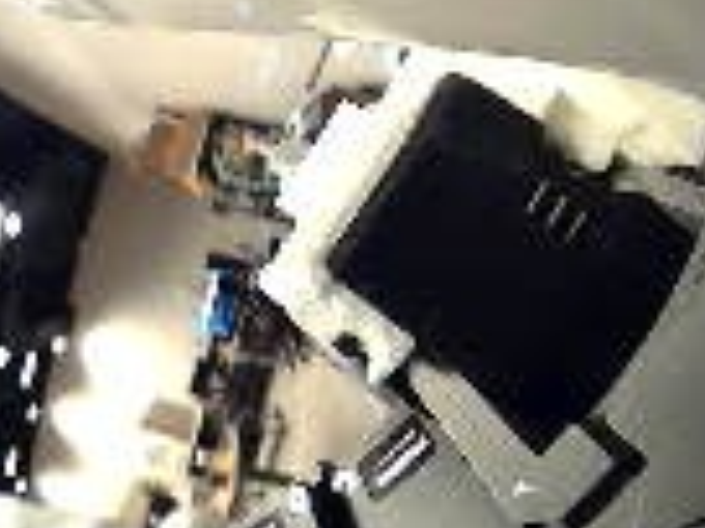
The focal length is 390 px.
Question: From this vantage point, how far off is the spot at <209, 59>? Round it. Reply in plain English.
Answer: Its depth is about 143 centimetres.

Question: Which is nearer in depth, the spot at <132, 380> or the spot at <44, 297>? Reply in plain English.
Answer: Closer: the spot at <44, 297>

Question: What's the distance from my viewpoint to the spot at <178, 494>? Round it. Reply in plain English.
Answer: Depth: 518 centimetres.

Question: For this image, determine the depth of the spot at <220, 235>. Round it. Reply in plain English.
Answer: Roughly 571 centimetres.

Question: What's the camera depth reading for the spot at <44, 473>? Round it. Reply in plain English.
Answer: Maybe 490 centimetres.

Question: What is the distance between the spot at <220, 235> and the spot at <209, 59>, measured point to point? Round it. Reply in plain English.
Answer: That's roughly 453 centimetres.

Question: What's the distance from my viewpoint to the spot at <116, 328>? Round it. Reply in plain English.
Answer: It's 538 centimetres away.

